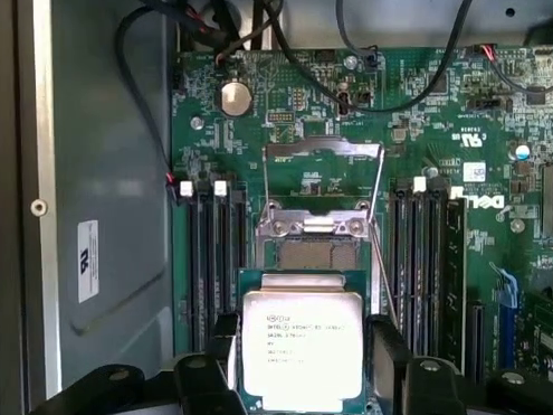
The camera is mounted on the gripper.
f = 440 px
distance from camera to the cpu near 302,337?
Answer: roughly 14.2 centimetres
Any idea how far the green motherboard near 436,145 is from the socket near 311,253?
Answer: roughly 9.9 centimetres
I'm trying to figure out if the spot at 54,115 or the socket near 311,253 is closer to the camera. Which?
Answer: the spot at 54,115
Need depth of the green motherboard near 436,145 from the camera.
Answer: roughly 26.6 centimetres
